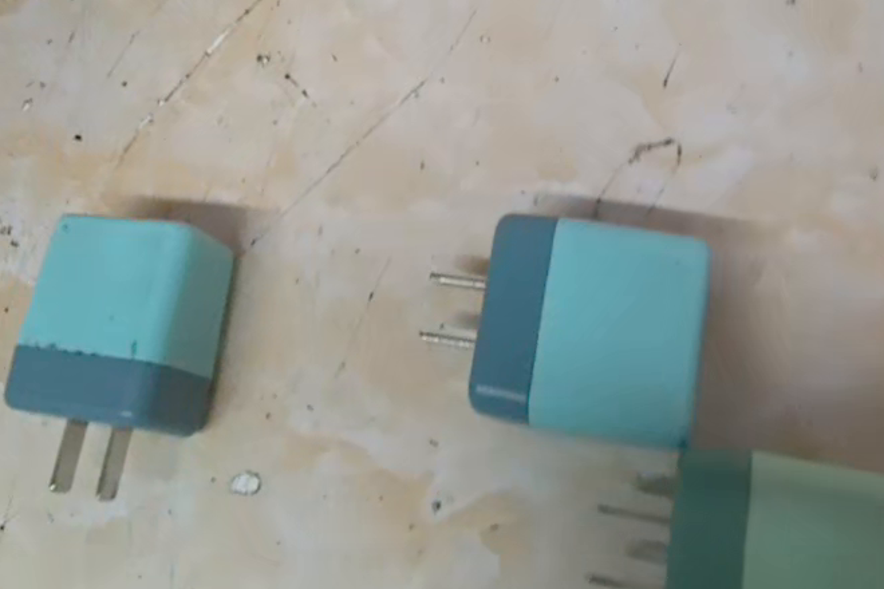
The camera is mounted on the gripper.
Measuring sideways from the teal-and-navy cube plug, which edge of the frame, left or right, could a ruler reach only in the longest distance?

left

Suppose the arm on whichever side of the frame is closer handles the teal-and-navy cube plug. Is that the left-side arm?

no

